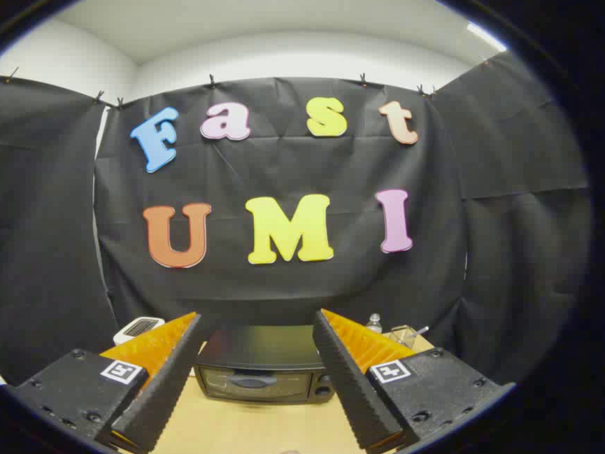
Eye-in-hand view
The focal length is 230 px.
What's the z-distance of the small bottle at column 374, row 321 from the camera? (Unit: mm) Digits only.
580

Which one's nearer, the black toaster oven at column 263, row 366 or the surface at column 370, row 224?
black toaster oven at column 263, row 366

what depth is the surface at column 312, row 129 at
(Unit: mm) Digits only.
953

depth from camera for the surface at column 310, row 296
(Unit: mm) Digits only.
855

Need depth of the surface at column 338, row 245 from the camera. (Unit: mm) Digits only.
908

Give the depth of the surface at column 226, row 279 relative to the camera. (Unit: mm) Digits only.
837

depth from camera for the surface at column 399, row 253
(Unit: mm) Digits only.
921

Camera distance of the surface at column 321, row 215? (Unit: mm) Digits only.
920

